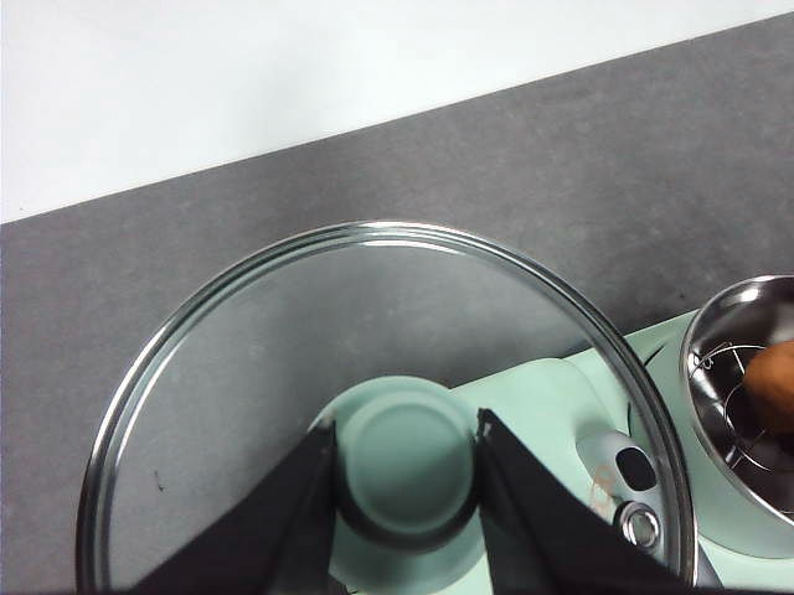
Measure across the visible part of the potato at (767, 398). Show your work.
Actual span: about 5.6 cm
Edges: (767, 346), (767, 431)
Apparent span = 431 - 346 = 85 px
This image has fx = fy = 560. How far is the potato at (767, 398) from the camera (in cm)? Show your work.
Depth = focal length * actual span / apparent span = 560 * 5.6 / 85 = 36.9 cm
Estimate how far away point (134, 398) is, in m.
0.152
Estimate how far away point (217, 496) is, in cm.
41.8
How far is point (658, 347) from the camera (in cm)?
40.8
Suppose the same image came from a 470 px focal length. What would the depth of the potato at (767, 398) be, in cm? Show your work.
Depth = focal length * actual span / apparent span = 470 * 5.6 / 85 = 31.0 cm
